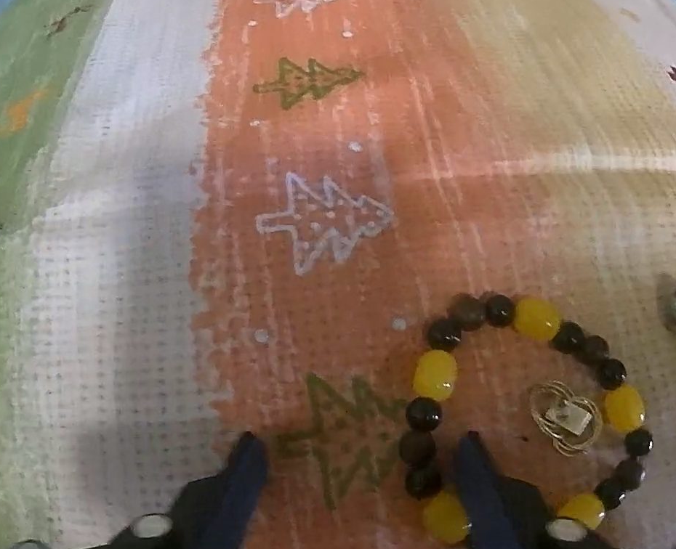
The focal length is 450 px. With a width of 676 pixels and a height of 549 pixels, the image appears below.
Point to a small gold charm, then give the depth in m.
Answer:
(564, 427), 0.112 m

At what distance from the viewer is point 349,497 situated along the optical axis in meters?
0.106

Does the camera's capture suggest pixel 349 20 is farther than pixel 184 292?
Yes

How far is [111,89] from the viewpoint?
17.0cm

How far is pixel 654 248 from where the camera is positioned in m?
0.133

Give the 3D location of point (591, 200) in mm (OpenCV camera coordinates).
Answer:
(90, -29, 141)

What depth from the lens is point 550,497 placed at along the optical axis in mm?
104

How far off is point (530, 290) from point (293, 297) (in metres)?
0.072

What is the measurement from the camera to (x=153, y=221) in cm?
14.0

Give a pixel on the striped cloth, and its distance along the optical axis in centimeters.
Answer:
(59, 218), 14.2 centimeters

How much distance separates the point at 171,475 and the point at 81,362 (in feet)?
0.151

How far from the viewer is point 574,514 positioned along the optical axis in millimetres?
99

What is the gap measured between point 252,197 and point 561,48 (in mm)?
162

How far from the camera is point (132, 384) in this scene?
11.8 cm

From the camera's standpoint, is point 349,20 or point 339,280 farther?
point 349,20

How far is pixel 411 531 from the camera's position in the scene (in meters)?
0.101

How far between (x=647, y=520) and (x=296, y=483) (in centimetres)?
10.9

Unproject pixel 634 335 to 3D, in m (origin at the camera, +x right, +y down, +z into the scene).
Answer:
(0.097, 0.017, 0.122)

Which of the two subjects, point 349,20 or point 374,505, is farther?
point 349,20
